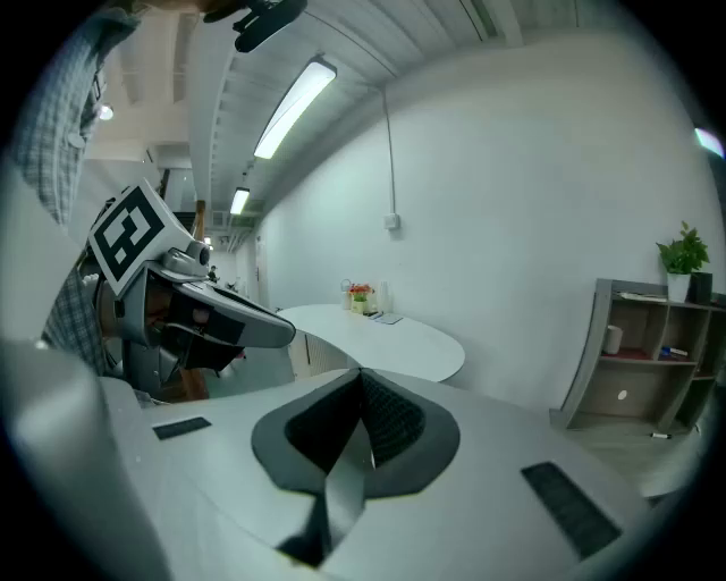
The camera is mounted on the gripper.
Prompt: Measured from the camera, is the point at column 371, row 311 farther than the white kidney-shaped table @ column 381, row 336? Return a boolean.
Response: true

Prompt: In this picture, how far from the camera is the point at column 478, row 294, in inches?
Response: approx. 28 in

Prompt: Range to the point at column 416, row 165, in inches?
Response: approx. 34 in

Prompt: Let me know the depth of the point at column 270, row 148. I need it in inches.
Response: approx. 51 in

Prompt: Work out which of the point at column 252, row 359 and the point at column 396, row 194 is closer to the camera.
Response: the point at column 396, row 194

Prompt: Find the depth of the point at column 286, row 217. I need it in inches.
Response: approx. 92 in

